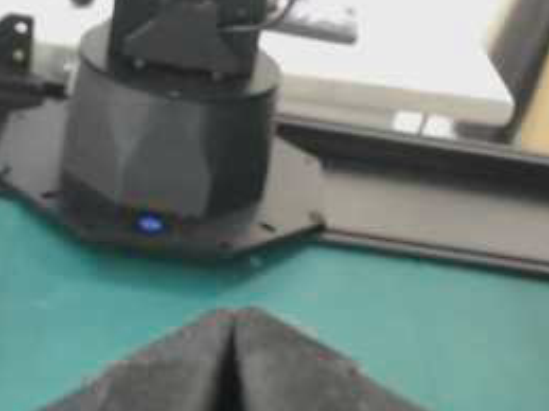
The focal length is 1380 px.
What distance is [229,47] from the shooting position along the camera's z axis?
2.515 feet

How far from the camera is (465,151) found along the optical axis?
3.160ft

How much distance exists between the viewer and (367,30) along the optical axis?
1488 mm

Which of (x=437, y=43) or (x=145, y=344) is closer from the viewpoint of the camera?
(x=145, y=344)

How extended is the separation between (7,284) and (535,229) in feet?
1.17

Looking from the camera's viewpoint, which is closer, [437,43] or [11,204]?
[11,204]

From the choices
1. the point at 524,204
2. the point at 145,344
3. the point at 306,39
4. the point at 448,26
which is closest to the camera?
the point at 145,344

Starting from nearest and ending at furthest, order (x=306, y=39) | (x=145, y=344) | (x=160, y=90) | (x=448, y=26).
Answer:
(x=145, y=344) → (x=160, y=90) → (x=306, y=39) → (x=448, y=26)

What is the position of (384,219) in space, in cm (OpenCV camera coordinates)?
(6.9, 0.9, 86.5)

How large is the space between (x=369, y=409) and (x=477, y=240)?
2.486 ft

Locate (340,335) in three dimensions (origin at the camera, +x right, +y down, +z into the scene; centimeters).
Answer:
(3.5, 7.0, 73.7)

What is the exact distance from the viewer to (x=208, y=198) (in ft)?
2.57

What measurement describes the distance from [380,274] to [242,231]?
8.9 cm

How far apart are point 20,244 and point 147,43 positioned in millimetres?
131

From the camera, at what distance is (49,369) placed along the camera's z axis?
25.69 inches

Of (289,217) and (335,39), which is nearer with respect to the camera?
(289,217)

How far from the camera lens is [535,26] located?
8.559ft

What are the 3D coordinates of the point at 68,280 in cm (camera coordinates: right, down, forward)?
(-11.0, 4.0, 73.3)

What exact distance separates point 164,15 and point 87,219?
0.388 feet

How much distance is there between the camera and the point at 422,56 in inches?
57.28

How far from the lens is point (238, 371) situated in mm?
144

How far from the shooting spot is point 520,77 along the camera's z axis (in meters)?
2.63

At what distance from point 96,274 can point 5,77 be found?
0.24 meters
